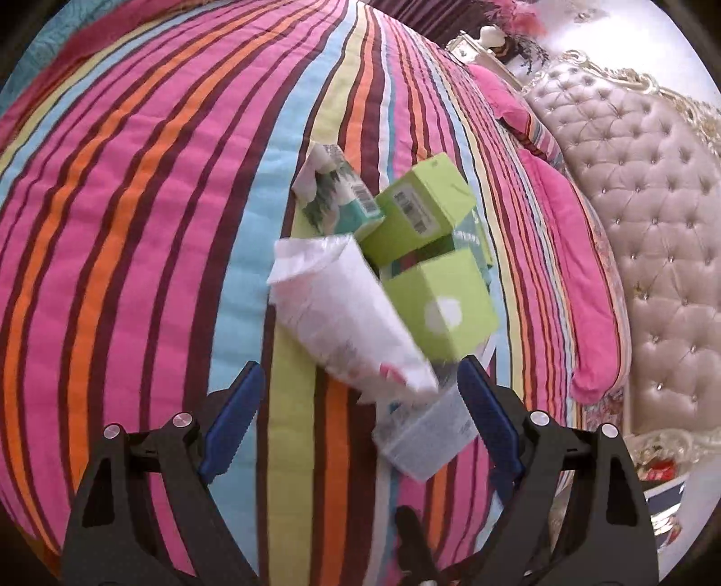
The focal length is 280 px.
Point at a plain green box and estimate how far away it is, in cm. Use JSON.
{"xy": [431, 198], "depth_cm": 15.9}
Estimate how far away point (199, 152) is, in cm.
17.2
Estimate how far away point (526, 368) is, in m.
0.31
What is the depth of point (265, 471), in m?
0.14
